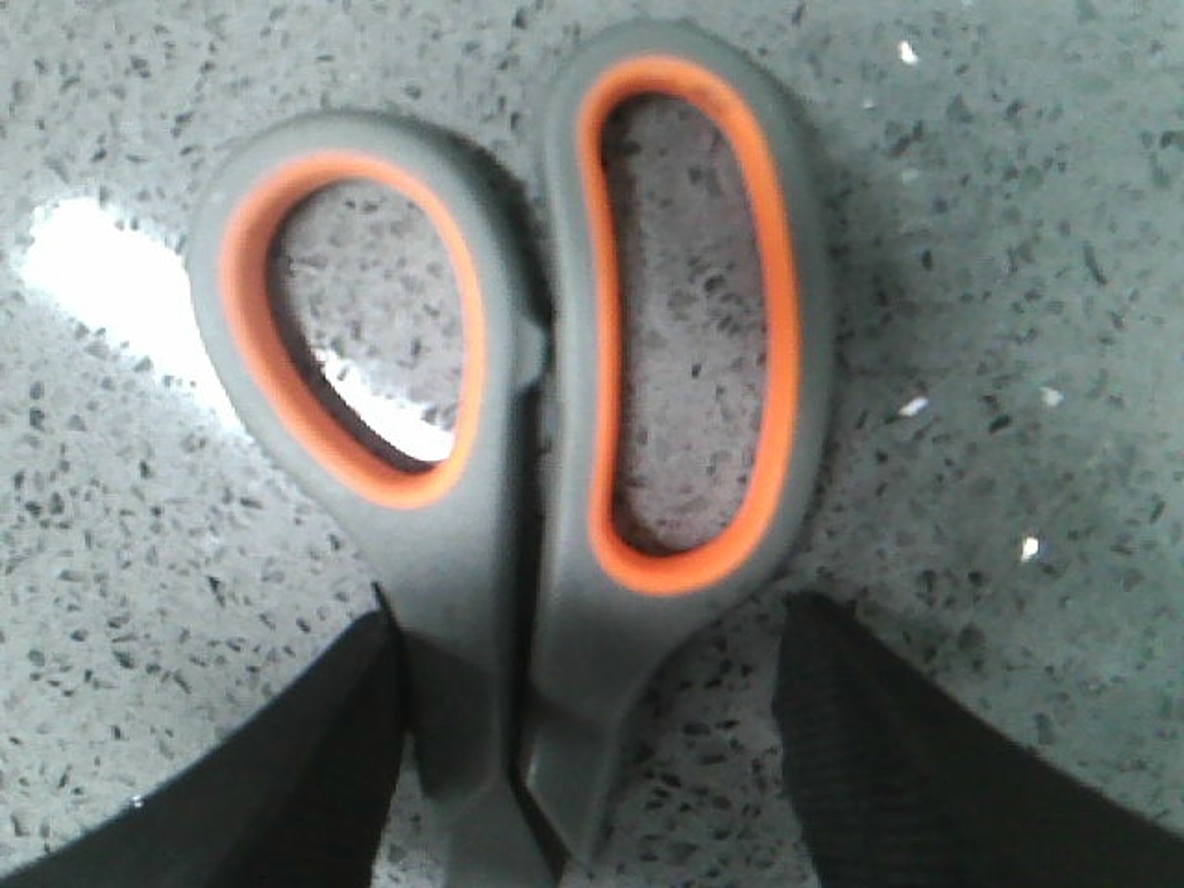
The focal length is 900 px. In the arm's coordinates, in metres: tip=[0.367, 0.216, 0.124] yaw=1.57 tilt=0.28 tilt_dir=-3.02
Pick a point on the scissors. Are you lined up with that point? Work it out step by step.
Scissors: pixel (520, 731)
Spot straight below the gripper: (604, 670)
Gap right in the picture: about -0.011 m
Gap up in the picture: about -0.009 m
Picture right, in the arm's axes = (cos(yaw), sin(yaw)) = (cos(1.57), sin(1.57)) = (0.001, 1.000)
Picture up, in the arm's axes = (-sin(yaw), cos(yaw)) = (-1.000, 0.001)
Move = gap right * picture right + gap up * picture up = -0.011 * (0.001, 1.000) + (-0.009) * (-1.000, 0.001) = (0.009, -0.011) m
Goal = tip + move = (0.367, 0.216) + (0.009, -0.011) = (0.376, 0.205) m
Length of the move = sqrt(0.009^2 + (-0.011)^2) = 0.014 m
Lined up (within 0.02 m)? 0.014 < 0.02, so yes
